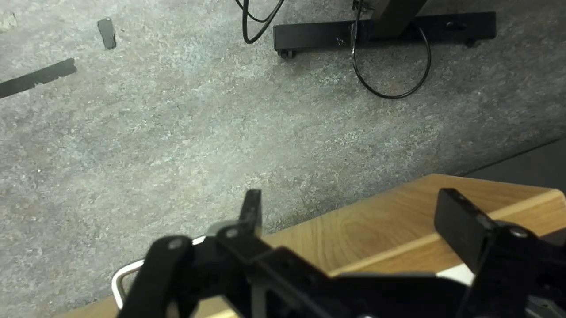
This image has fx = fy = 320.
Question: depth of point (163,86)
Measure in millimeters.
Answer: 1029 millimeters

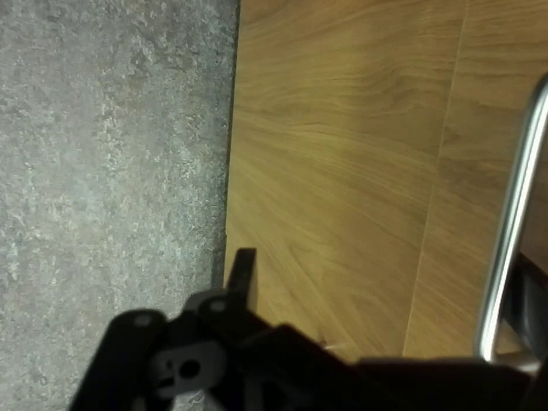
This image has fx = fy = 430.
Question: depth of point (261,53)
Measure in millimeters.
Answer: 593 millimeters

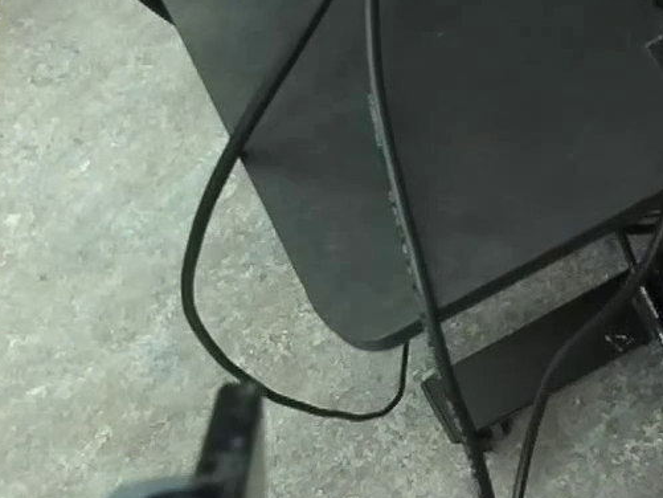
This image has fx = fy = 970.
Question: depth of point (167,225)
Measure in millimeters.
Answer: 1203 millimeters

